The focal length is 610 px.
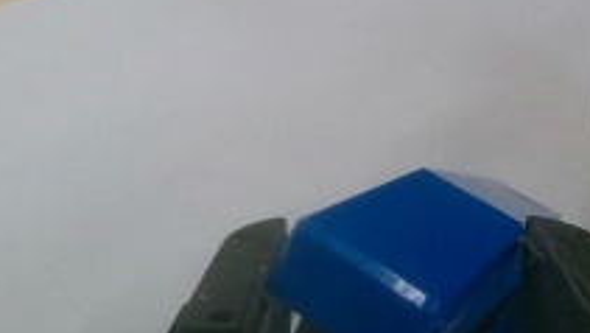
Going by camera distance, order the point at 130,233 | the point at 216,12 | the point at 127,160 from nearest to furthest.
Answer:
the point at 130,233 → the point at 127,160 → the point at 216,12

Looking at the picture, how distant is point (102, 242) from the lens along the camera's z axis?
0.185 metres

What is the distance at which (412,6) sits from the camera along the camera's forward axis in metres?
0.331

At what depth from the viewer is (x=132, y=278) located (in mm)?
176

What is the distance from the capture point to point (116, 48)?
0.267 metres

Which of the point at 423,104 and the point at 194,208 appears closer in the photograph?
the point at 194,208

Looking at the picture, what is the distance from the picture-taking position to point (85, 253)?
0.595 ft

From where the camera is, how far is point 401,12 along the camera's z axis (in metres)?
0.325

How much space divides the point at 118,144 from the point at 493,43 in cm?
19.5

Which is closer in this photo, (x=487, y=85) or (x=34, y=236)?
(x=34, y=236)

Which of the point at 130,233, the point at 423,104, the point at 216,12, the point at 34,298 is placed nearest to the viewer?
the point at 34,298

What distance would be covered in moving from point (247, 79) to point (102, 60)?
0.059m

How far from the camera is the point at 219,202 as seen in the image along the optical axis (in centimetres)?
20.3

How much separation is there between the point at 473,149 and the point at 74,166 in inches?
5.84

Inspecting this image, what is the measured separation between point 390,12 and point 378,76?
6.6cm

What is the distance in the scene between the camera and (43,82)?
243 millimetres

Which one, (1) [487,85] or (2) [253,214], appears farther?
(1) [487,85]

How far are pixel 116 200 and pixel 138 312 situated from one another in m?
0.046

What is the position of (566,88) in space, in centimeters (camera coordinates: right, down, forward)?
(13.0, -3.8, 28.6)

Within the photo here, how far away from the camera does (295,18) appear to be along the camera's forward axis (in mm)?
306

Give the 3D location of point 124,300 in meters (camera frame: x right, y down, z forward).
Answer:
(-0.047, 0.037, 0.170)

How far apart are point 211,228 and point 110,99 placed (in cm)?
7.7

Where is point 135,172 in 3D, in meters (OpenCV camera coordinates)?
(-0.053, 0.002, 0.210)
